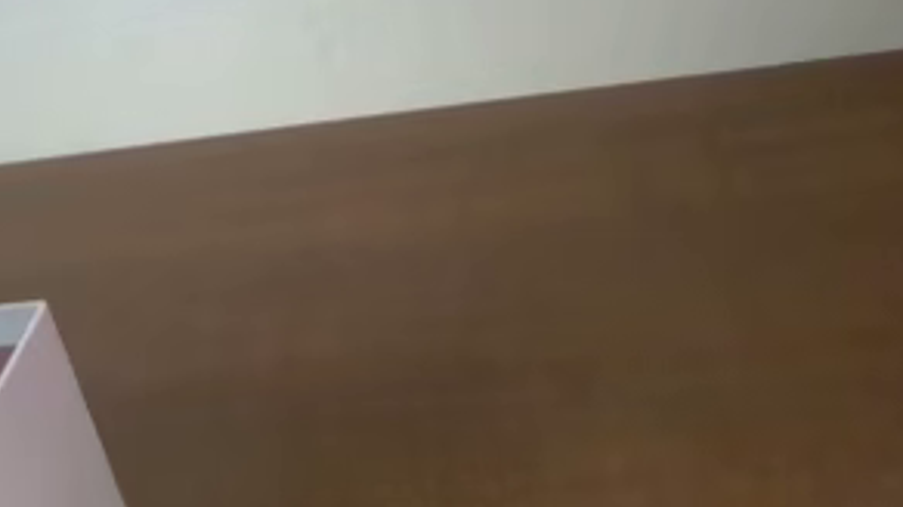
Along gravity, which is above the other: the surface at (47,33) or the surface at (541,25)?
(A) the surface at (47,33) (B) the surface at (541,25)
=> (A) the surface at (47,33)
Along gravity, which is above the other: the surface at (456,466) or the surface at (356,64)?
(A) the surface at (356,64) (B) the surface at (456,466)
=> (A) the surface at (356,64)
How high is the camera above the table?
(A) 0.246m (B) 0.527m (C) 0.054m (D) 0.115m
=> (A) 0.246m
